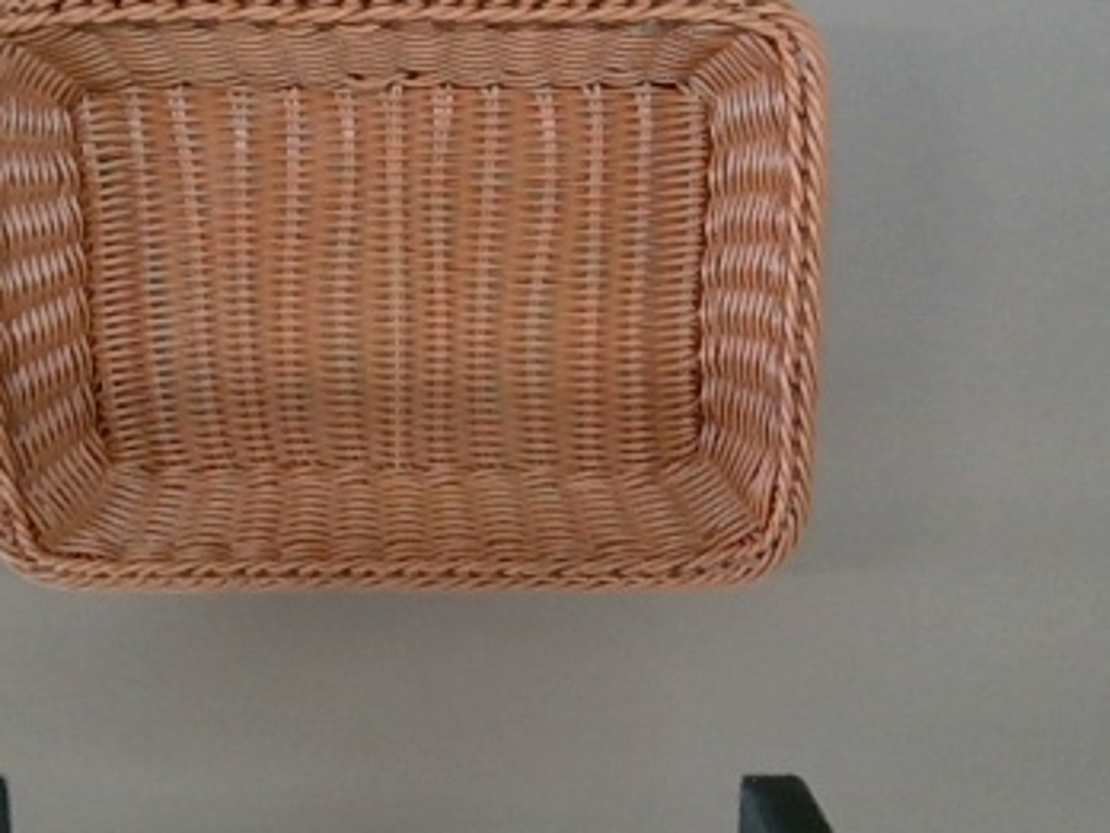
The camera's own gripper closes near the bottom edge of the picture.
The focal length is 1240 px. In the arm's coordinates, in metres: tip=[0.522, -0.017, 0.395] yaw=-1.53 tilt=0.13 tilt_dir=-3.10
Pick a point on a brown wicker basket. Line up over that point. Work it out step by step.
Brown wicker basket: pixel (365, 282)
Spot straight below the gripper: (432, 288)
Gap right in the picture ≈ -0.029 m
Gap up in the picture ≈ 0.003 m
Picture right, in the arm's axes = (cos(yaw), sin(yaw)) = (cos(-1.53), sin(-1.53)) = (0.041, -0.999)
Picture up, in the arm's axes = (-sin(yaw), cos(yaw)) = (0.999, 0.041)
Move = gap right × picture right + gap up × picture up = -0.029 × (0.041, -0.999) + 0.003 × (0.999, 0.041) = (0.002, 0.029) m
New position = tip + move = (0.522, -0.017) + (0.002, 0.029) = (0.524, 0.012) m
Distance to move = √(0.002² + 0.029²) = 0.029 m
Lined up before moving (within 0.02 m)? 0.029 ≥ 0.02, so no
